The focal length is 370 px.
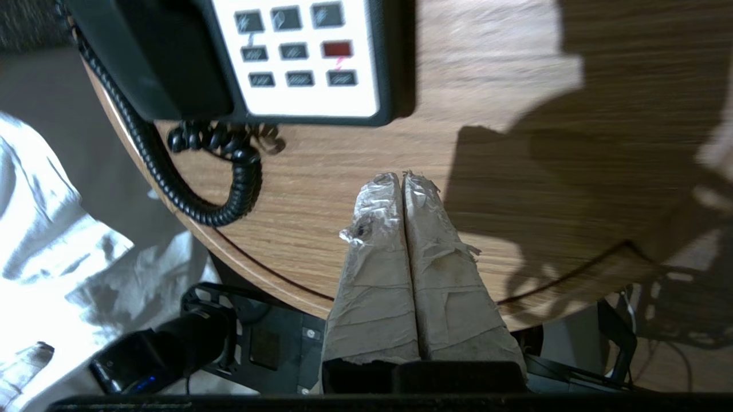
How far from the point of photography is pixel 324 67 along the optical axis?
16.8 cm

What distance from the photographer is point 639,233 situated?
0.577 ft

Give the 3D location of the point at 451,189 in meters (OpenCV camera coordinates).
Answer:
(0.046, -0.010, 0.203)

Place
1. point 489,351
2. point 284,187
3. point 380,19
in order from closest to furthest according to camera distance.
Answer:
1. point 489,351
2. point 380,19
3. point 284,187

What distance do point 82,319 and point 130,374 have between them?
18.8cm

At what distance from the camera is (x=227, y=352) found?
577 millimetres

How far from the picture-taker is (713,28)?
130 millimetres

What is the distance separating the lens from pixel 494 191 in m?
0.193

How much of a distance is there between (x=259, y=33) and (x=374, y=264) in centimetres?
13.5

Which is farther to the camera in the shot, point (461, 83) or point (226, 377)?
point (226, 377)

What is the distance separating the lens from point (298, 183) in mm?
249

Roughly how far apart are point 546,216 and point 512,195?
0.020 m

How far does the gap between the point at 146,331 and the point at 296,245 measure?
36.0 cm

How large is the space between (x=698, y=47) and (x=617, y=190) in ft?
0.206

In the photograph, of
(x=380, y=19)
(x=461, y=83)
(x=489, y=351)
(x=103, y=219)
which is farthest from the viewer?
(x=103, y=219)

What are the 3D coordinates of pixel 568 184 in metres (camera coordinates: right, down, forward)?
(0.097, -0.011, 0.179)

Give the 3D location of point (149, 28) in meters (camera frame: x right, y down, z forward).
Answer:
(-0.097, -0.079, 0.162)

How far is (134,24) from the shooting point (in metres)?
0.159

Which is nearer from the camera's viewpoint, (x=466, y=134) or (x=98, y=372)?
(x=466, y=134)

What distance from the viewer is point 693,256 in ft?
0.555

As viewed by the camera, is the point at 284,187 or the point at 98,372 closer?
the point at 284,187

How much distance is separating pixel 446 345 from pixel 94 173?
64.4 centimetres

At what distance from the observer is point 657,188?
0.533ft
